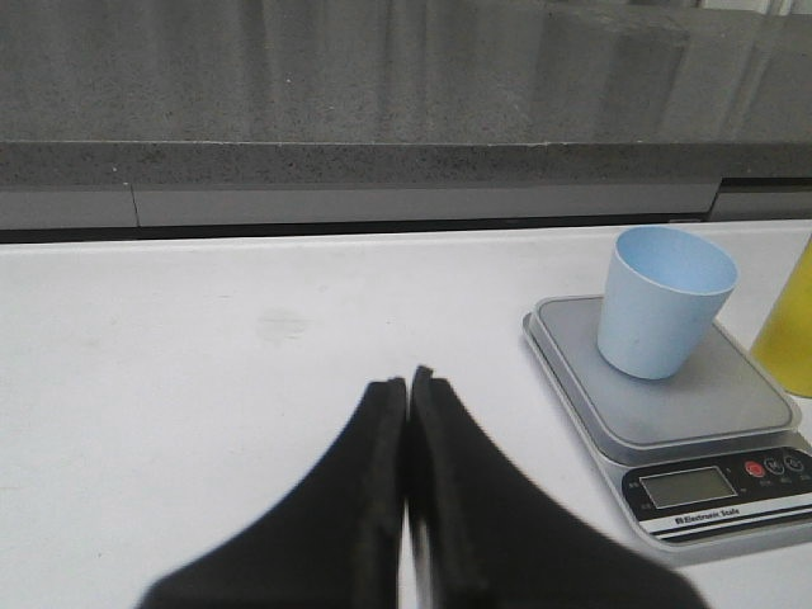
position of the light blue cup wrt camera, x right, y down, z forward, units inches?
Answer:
(5.8, 1.4, 15.3)
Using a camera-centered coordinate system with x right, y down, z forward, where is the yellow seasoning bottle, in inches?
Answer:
(10.9, 2.1, 18.2)
